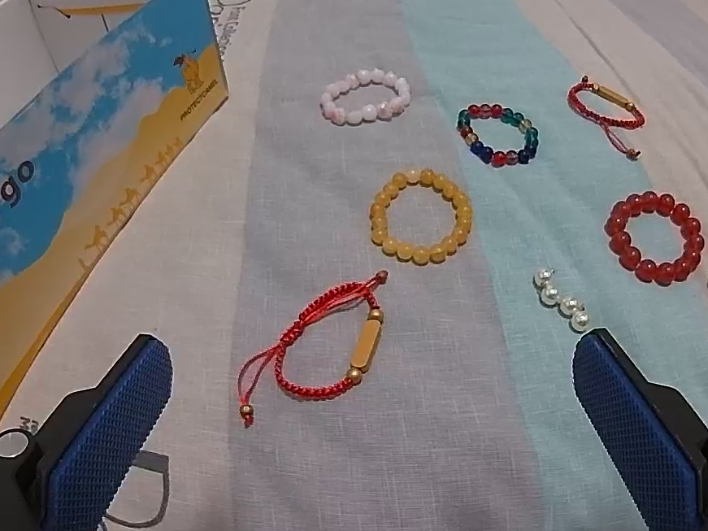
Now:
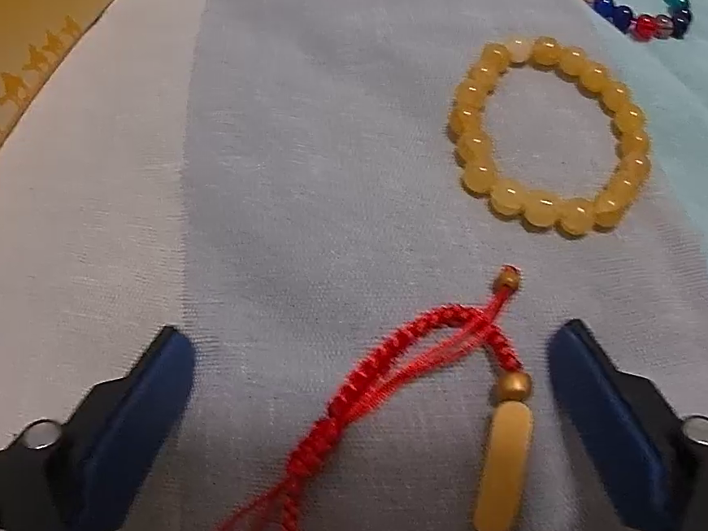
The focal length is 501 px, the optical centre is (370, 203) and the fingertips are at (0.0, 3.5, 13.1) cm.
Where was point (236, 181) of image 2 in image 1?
[267, 231]
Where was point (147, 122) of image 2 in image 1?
[223, 199]
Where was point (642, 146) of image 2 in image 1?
[466, 225]
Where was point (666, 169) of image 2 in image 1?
[481, 236]
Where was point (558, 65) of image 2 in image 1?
[433, 184]
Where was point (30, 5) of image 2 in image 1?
[160, 128]
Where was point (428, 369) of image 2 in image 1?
[342, 307]
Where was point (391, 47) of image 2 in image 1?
[347, 173]
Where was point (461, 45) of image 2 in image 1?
[382, 173]
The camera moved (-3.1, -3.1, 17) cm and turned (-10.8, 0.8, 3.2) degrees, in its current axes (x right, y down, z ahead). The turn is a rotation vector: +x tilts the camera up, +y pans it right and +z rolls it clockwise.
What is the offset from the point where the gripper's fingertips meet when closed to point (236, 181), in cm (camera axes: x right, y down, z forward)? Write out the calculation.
Match in image 1: (267, 231)
Lens distortion: small
Corrected for the turn = (267, 231) rotated by (10.8, -0.8, -3.2) degrees = (258, 142)
Shift in y = 142 - 181 = -39 px
Pixels from centre = 142 - 203 = -61 px
Depth = (focal length · move down - pixels from centre · move ahead) / shift = (501 · (-3.1) - (-61) · 17) / (-39) = (-1553.1 - (-1037)) / (-39) = -516.1 / (-39) = 13.2 cm
Right of the camera = (x - centre x) · depth / focal length = (236 - 370) · 13.2 / 501 = -3.5 cm
Down from the camera = (y - centre y) · depth / focal length = (181 - 203) · 13.2 / 501 = -0.6 cm
From the fingertips = (right, down, depth) - fingertips = (-3.5, -0.6, 13.2) - (0.0, 3.5, 13.1) = (-3.5, -4.1, 0.1) cm
Between the fingers? no
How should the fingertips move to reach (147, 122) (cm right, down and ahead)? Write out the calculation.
Match in image 1: (223, 199)
Lens distortion: too large to triangulate
Depth by eye ≈ 14.8 cm
Right of the camera ≈ -7.1 cm
Down from the camera ≈ -2.6 cm
From the fingertips = (right, down, depth) - fingertips = (-7.1, -2.6, 14.8) - (0.0, 3.5, 13.1) = (-7.1, -6.1, 1.7) cm
Between the fingers? no
